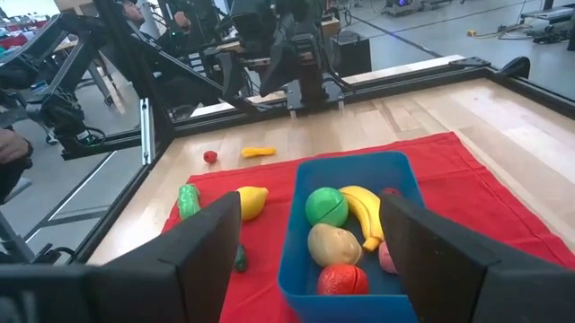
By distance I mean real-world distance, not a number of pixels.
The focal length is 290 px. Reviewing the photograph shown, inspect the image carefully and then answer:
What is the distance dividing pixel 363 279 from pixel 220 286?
0.187 meters

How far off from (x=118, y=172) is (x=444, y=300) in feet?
9.567

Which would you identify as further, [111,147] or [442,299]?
[111,147]

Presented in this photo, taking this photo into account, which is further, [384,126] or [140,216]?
[384,126]

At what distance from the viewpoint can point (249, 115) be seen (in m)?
0.666

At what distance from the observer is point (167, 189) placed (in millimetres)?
502

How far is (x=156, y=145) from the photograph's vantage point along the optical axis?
647mm

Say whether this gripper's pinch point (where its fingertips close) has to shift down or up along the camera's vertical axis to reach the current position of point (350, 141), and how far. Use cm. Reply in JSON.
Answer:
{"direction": "up", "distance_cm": 5.2}

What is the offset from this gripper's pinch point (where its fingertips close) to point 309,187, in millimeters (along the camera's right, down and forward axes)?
(17, 16, 254)

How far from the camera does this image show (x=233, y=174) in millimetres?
495

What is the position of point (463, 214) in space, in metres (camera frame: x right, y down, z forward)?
(0.196, 0.061, 0.321)

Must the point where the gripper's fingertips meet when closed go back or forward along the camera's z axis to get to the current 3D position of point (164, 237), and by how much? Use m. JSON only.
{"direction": "back", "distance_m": 0.040}

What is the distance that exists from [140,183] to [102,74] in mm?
4303

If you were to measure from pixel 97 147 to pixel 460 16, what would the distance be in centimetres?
537.9

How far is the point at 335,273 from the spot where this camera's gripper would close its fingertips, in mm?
160

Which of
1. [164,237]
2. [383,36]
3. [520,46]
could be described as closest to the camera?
[164,237]

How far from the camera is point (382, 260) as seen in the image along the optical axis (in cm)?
27.5

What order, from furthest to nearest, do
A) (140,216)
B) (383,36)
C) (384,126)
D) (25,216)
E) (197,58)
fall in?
(383,36) → (25,216) → (197,58) → (384,126) → (140,216)

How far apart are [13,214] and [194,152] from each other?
2.657 m

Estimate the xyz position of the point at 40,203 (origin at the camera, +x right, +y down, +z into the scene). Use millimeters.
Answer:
(-2022, 354, 2356)

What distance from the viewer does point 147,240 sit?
400mm

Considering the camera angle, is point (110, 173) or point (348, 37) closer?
point (348, 37)

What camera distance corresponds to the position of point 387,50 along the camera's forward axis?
3672 millimetres

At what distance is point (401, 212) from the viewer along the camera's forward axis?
0.089m

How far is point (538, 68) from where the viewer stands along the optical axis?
2.501 metres

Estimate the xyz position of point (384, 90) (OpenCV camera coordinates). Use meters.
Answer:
(0.213, -0.152, 0.630)

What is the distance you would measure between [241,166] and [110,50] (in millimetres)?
375
